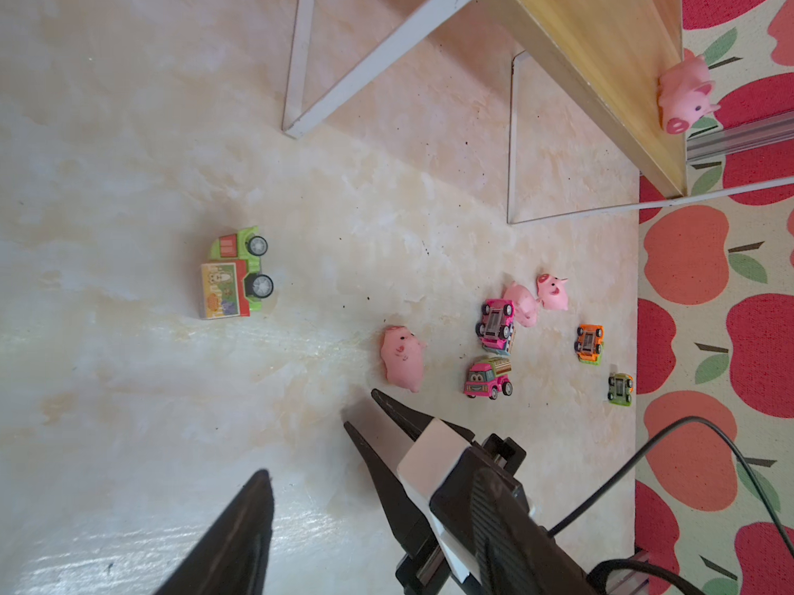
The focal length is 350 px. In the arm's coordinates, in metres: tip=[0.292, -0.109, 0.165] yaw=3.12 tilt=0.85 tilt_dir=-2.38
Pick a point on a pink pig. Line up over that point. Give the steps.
Pink pig: pixel (402, 348)
Where the gripper would land: (216, 392)
Offset right in the image ≈ 0.137 m
Offset up in the image ≈ 0.018 m
Image right, in the arm's axes = (cos(yaw), sin(yaw)) = (cos(3.12), sin(3.12)) = (-1.000, 0.022)
Image up, in the arm's axes = (-sin(yaw), cos(yaw)) = (-0.022, -1.000)
Move = offset right × image right + offset up × image up = 0.137 × (-1.000, 0.022) + 0.018 × (-0.022, -1.000) = (-0.137, -0.015) m
New position = tip + move = (0.292, -0.109) + (-0.137, -0.015) = (0.155, -0.124) m
Distance to move = √((-0.137)² + (-0.015)²) = 0.138 m
Lined up to begin with (within 0.02 m)? 0.138 ≥ 0.02, so no
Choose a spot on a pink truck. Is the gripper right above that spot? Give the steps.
Pink truck: pixel (486, 381)
Where the gripper would land: (216, 392)
Offset right in the image ≈ 0.238 m
Offset up in the image ≈ -0.017 m (measured parallel to the ground, though from here the point appears above the landing spot)
Image right, in the arm's axes = (cos(yaw), sin(yaw)) = (cos(3.12), sin(3.12)) = (-1.000, 0.022)
Image up, in the arm's axes = (-sin(yaw), cos(yaw)) = (-0.022, -1.000)
Move = offset right × image right + offset up × image up = 0.238 × (-1.000, 0.022) + (-0.017) × (-0.022, -1.000) = (-0.238, 0.022) m
New position = tip + move = (0.292, -0.109) + (-0.238, 0.022) = (0.054, -0.087) m
Distance to move = √((-0.238)² + 0.022²) = 0.239 m
Lined up (within 0.02 m)? 0.239 ≥ 0.02, so no
